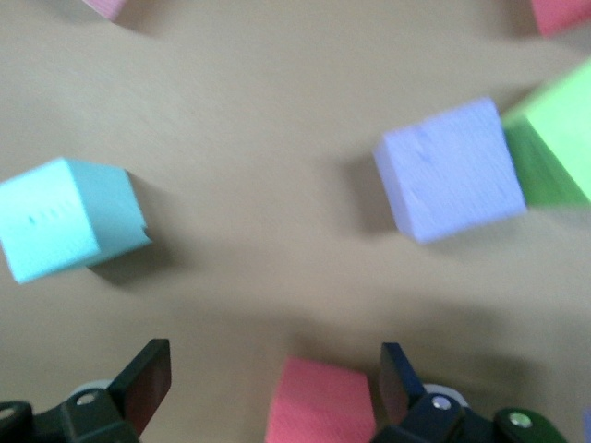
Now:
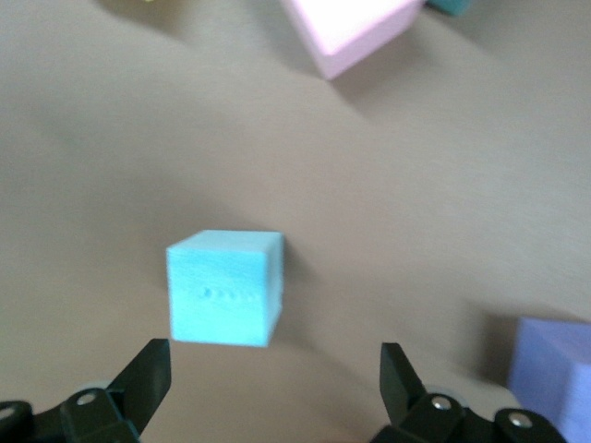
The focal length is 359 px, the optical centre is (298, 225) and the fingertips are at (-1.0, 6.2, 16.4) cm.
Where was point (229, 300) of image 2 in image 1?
[51, 219]
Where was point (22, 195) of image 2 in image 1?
out of view
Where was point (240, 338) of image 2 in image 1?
[72, 253]
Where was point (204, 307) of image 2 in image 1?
[32, 236]
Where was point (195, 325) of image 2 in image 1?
[29, 257]
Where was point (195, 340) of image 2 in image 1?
[33, 274]
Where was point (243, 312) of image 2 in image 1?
[68, 225]
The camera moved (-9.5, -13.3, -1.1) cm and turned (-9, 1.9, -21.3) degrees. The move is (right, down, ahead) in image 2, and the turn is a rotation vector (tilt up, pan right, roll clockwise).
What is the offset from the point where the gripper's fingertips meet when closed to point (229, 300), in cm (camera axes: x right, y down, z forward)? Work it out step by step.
In image 1: (51, 219)
Lens distortion: small
Without the rotation = (51, 219) rotated by (9, -1.9, 21.3) degrees = (55, 65)
Shift in y = 65 − 300 = -235 px
Pixels from centre = 65 − 225 = -160 px
Depth = (focal length × move down − pixels from centre × move ahead) ÷ shift = (359 × (-13.3) − (-160) × (-1.1)) ÷ (-235) = (-4774.7 − 176) ÷ (-235) = -4950.7 ÷ (-235) = 21.1 cm
Right of the camera = (x − centre x) × depth ÷ focal length = (229 − 298) × 21.1 ÷ 359 = -4.1 cm
Down from the camera = (y − centre y) × depth ÷ focal length = (300 − 225) × 21.1 ÷ 359 = 4.4 cm
Offset = (right, down, depth) − fingertips = (-4.1, 4.4, 21.1) − (-1.0, 6.2, 16.4) = (-3.1, -1.8, 4.7) cm
Between the fingers? no
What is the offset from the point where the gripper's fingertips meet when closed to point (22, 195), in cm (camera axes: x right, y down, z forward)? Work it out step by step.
In image 1: out of view, so can't triangulate
Depth by eye ≈ 27.6 cm
Right of the camera ≈ -21.5 cm
Down from the camera ≈ -2.4 cm
Offset = (right, down, depth) − fingertips = (-21.5, -2.4, 27.6) − (-1.0, 6.2, 16.4) = (-20.5, -8.6, 11.2) cm
Between the fingers? no
